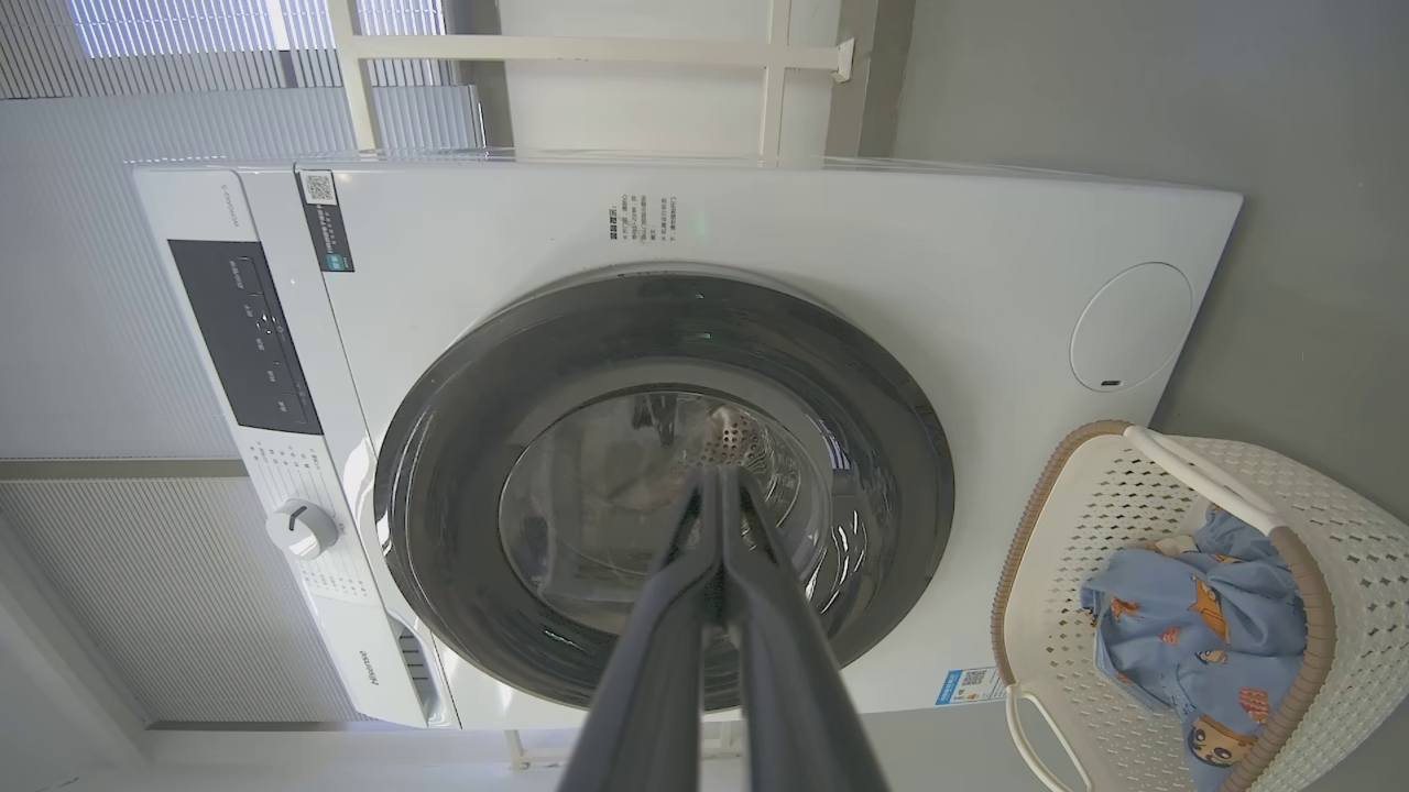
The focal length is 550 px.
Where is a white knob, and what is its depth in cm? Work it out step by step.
Location: (301, 526)
Edges: (282, 505), (320, 552)
Apparent size = √((320 - 282)² + (552 - 505)²) = 60 px
Real size ≈ 5.1 cm
Depth = focal length · real size / apparent size = 550 · 5.1 / 60 = 46.8 cm
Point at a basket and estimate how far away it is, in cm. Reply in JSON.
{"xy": [1127, 487], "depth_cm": 43.3}
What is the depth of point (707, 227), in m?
0.361
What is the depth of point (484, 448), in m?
0.403
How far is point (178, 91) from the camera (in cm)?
113.2
